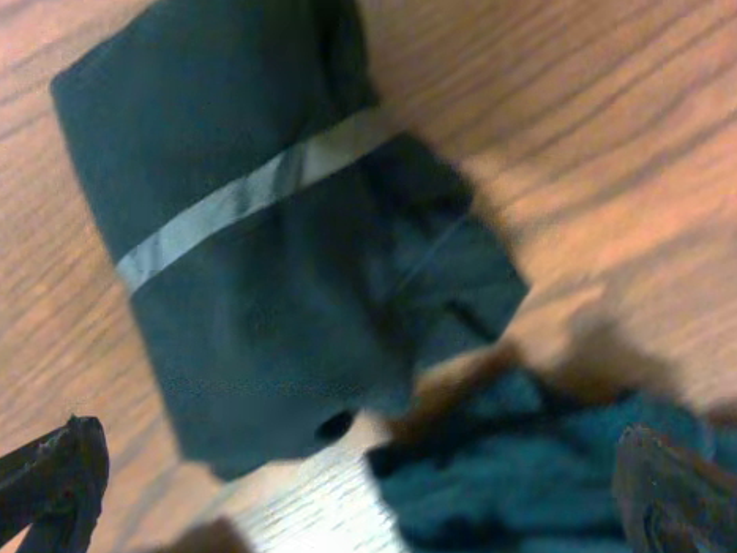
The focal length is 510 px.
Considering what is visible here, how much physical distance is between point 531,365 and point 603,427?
0.108ft

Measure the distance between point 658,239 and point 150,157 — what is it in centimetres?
18.8

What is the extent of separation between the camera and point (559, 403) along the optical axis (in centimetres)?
19.8

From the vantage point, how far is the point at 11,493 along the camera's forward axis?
0.068 meters

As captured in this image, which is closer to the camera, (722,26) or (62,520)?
(62,520)

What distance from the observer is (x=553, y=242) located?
7.86 inches

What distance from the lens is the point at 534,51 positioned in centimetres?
20.0

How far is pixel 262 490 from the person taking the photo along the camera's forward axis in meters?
0.216

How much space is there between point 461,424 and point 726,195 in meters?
0.132

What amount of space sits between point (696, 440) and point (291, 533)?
161mm

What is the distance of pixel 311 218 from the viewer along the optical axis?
0.554ft

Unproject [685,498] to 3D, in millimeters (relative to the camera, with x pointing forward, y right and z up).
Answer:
(74, 46, -32)

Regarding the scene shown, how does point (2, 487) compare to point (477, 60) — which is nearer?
point (2, 487)

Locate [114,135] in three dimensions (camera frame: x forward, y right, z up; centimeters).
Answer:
(17.7, -8.9, 5.0)

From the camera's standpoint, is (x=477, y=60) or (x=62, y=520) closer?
(x=62, y=520)

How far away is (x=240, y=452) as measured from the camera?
183 mm

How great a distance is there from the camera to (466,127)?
20.4cm
